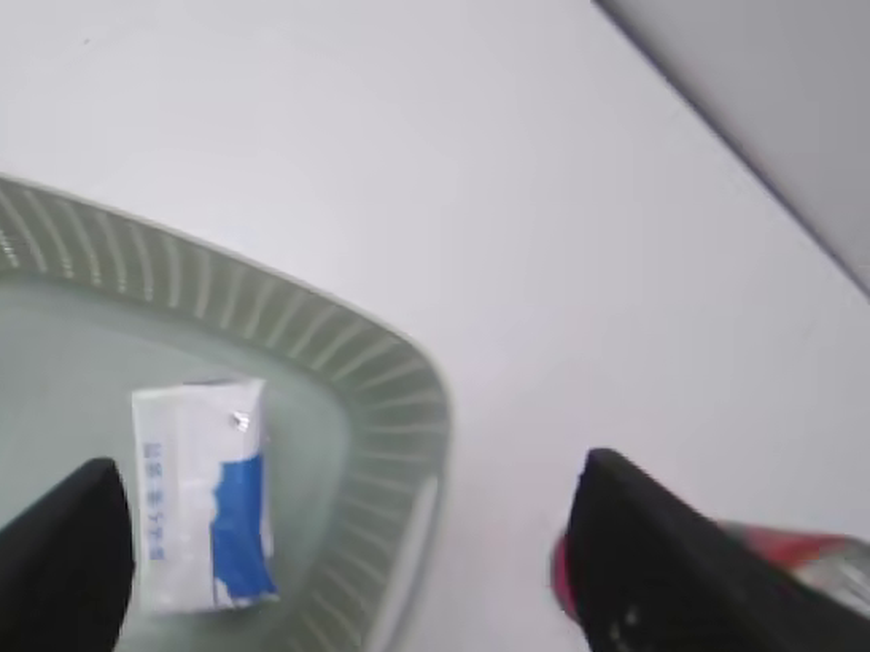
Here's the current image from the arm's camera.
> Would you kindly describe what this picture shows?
A close-up view shows a ribbed container with a small packet inside it on a plain surface, with dark gripper fingers at the bottom and a partly hidden reddish object near the right one.
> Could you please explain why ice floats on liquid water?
Ice floats because water expands as it freezes, which makes ice less dense than liquid water.
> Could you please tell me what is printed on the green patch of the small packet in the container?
The patch on the packet is actually blue rather than green, and no clear print can be made out on it.
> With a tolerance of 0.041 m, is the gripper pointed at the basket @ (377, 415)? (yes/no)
No
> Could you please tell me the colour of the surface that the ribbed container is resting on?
White or very pale grey
